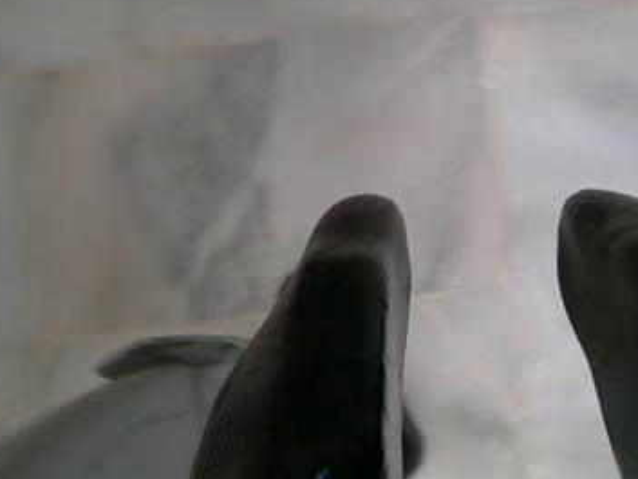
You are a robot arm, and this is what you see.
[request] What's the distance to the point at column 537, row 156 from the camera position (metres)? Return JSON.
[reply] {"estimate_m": 0.629}
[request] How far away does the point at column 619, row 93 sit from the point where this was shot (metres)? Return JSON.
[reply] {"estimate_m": 0.616}
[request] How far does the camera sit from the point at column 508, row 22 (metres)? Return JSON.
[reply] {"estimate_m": 0.634}
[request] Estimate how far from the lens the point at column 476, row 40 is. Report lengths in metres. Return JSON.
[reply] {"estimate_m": 0.640}
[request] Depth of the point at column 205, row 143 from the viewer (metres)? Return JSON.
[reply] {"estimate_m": 0.695}
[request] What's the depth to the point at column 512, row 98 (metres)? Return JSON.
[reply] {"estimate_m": 0.633}
